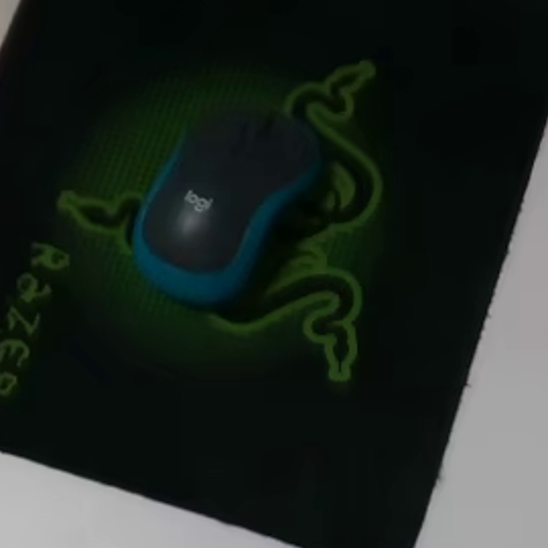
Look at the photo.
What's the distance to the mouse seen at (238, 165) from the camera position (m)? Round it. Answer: 0.50 meters
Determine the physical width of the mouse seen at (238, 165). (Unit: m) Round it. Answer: 0.05 meters
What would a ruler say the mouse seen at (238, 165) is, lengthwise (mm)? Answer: 91 millimeters
